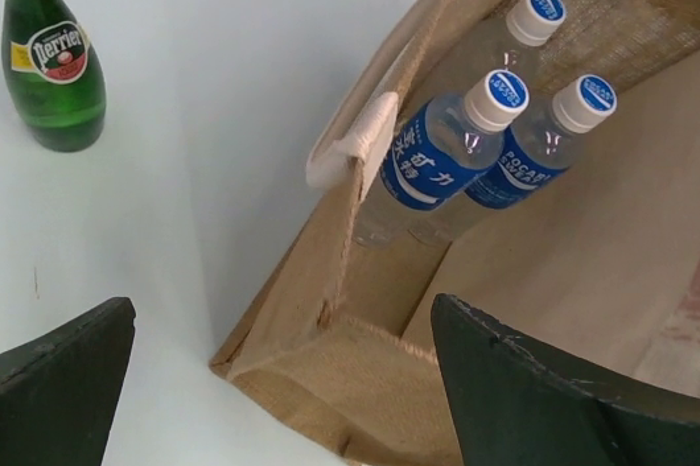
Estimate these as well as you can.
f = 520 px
the beverage at (x=501, y=42) z distance from camera = 14 inches
remaining TCP advance to the bag at (x=587, y=266) = 5 inches
gripper tip distance to the Pocari Sweat bottle at (x=448, y=144) = 9 inches
the beverage at (x=501, y=42) sideways correction = right by 6 inches
